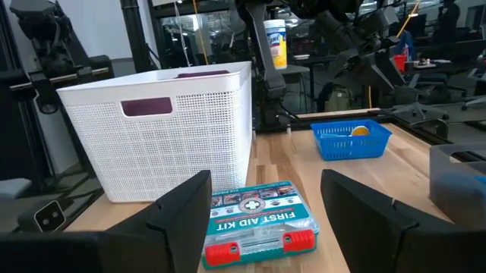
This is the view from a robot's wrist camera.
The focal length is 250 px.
In this photo, with respect to the white basket at pixel (150, 149), does the small blue basket at pixel (345, 147) appear left or right?
(A) left
(B) right
B
Suppose the fingers open to 210 millimeters. Is the small blue basket at pixel (345, 147) narrow enough to slip between them?
(A) Yes
(B) No
A
